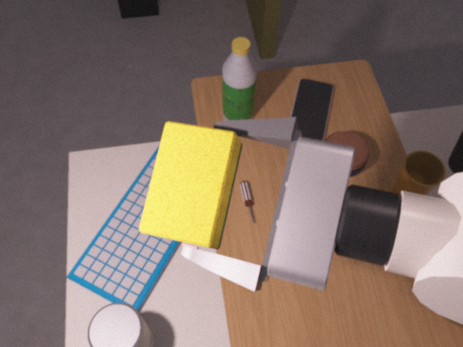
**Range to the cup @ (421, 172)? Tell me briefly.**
The camera is 81.3 centimeters from the cup @ (421, 172).

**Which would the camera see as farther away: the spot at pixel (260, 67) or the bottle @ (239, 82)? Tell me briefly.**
Farther: the spot at pixel (260, 67)

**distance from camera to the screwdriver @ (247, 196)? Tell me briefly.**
Approximately 82.8 centimeters.

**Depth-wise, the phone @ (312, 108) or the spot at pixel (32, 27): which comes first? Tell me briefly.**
The phone @ (312, 108), it seems.

